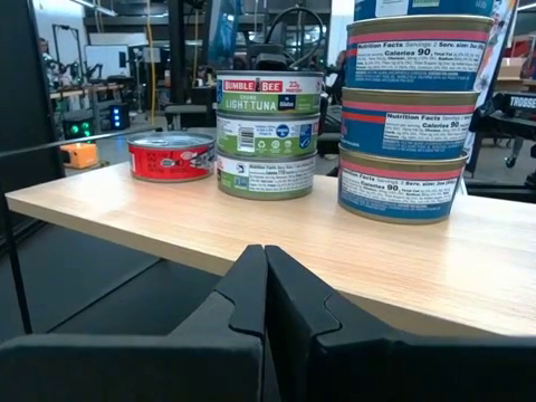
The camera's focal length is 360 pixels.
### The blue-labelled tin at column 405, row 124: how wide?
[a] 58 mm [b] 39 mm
b

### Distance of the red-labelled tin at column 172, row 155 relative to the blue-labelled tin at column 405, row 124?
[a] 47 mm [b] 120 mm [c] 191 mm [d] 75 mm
c

